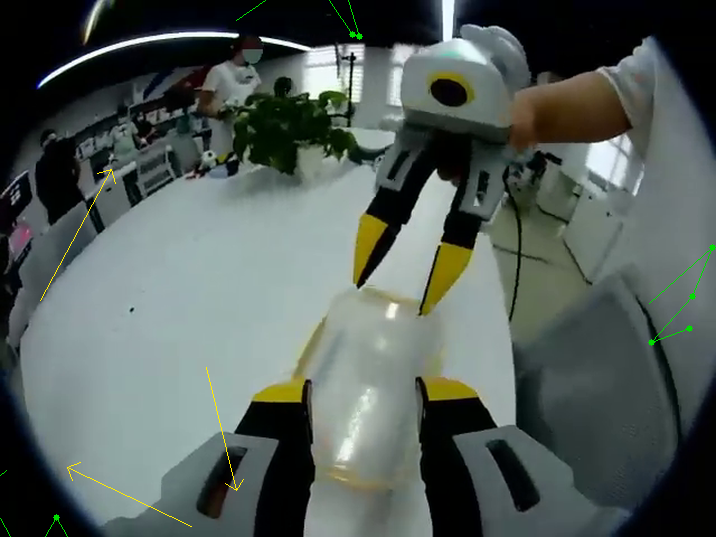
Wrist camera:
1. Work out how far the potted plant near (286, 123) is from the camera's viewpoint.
49.2 centimetres.
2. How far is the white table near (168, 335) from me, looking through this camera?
24.3 centimetres.
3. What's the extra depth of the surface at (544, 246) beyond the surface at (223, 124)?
104.0 centimetres.
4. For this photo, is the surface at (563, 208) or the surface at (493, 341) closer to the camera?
The surface at (493, 341).
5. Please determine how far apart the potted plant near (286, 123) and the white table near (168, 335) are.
53.1 centimetres.
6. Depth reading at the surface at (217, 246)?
40.1 centimetres.
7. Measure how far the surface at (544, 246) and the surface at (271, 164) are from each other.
269.9 centimetres.
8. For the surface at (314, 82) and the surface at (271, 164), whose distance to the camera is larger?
The surface at (314, 82).
